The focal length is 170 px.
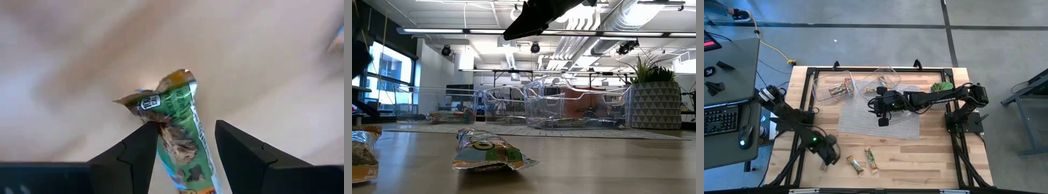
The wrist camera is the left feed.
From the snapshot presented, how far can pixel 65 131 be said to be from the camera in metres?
0.094

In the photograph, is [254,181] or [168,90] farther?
[168,90]

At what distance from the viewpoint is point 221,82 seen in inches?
3.78

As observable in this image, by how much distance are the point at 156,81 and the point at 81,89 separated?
37 millimetres

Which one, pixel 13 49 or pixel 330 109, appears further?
pixel 330 109

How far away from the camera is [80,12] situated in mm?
71

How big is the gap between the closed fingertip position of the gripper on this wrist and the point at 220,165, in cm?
4.2

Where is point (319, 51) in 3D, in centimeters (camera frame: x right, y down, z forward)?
(8.2, -2.7, 9.7)

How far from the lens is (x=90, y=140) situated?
99 mm

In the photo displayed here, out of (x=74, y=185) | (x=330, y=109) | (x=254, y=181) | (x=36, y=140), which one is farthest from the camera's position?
(x=330, y=109)

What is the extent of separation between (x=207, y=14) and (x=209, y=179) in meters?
0.108

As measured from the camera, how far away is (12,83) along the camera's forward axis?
0.079m

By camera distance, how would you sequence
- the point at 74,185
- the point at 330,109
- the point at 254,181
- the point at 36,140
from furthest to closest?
the point at 330,109 > the point at 36,140 > the point at 254,181 > the point at 74,185

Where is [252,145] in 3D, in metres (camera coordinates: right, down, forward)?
(0.033, 0.019, 0.071)

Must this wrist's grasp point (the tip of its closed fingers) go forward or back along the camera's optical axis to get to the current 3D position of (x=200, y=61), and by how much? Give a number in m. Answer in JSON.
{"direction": "back", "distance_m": 0.021}

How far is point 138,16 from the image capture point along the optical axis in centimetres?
7.5

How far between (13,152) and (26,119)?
0.078ft

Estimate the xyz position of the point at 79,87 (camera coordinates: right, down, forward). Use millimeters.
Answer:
(-46, -5, 85)

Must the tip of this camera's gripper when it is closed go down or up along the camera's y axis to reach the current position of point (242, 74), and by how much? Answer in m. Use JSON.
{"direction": "up", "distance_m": 0.033}

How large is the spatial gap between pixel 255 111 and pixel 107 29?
0.312 feet

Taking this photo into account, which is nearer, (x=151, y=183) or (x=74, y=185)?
(x=74, y=185)

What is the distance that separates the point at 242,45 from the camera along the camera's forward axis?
0.290 feet

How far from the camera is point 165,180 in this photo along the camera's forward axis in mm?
124

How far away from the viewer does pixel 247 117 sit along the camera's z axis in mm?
110

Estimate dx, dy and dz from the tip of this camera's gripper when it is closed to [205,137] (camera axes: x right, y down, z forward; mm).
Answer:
(11, 6, 3)

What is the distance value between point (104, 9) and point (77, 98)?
4.5 centimetres

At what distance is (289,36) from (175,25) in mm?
61
